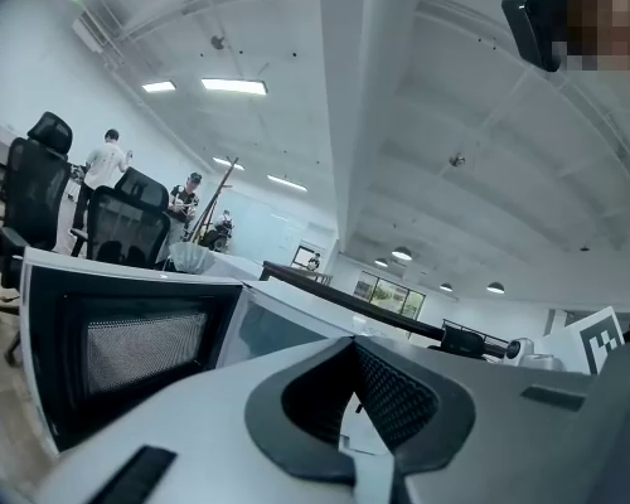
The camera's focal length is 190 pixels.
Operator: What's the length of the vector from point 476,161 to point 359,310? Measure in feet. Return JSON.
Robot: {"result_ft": 10.4}
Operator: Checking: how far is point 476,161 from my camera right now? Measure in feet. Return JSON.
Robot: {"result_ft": 7.3}
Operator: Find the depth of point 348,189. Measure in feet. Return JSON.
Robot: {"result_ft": 7.9}
